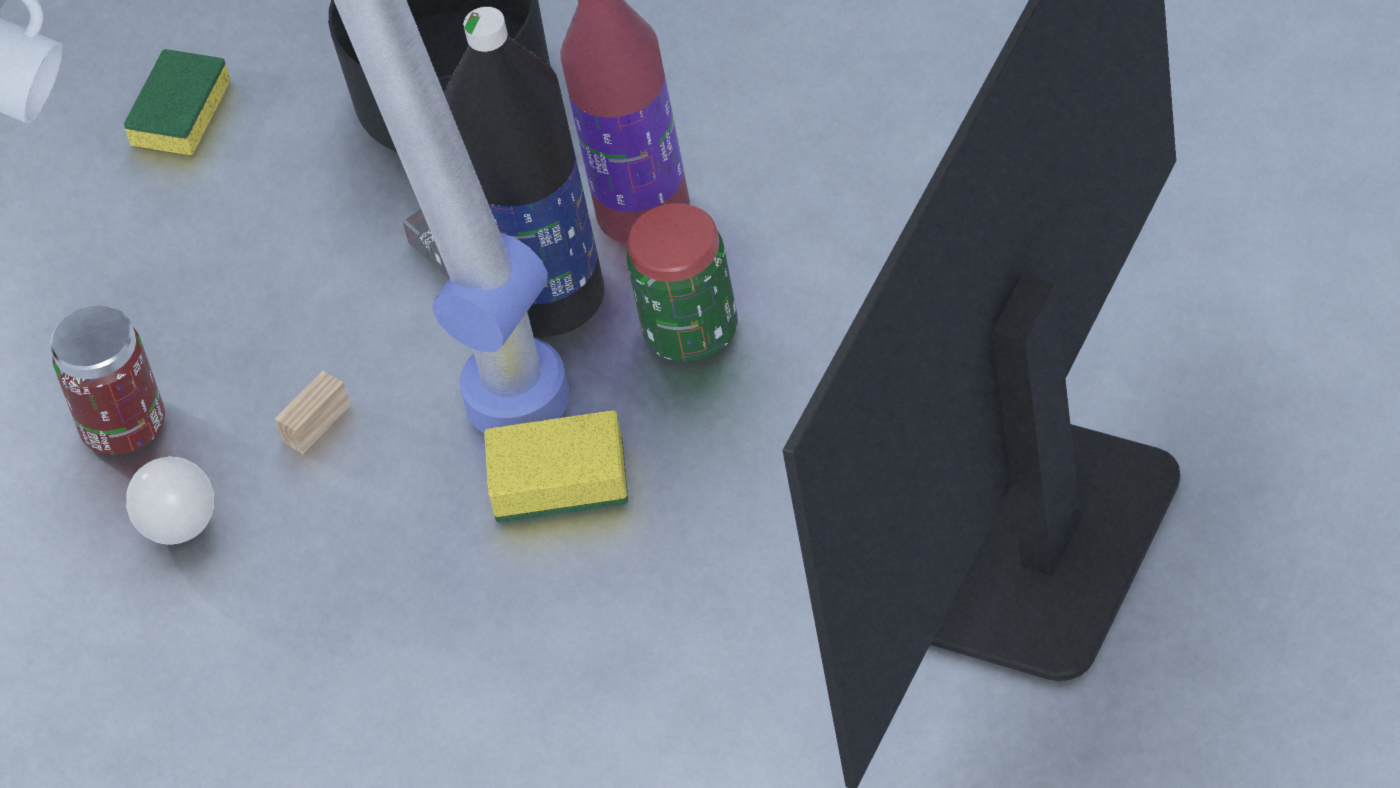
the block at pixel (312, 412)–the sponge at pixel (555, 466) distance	0.7 ft
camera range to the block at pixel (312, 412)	11.5 ft
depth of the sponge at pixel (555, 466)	11.3 ft
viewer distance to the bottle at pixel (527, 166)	11.2 ft
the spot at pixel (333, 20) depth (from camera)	12.1 ft
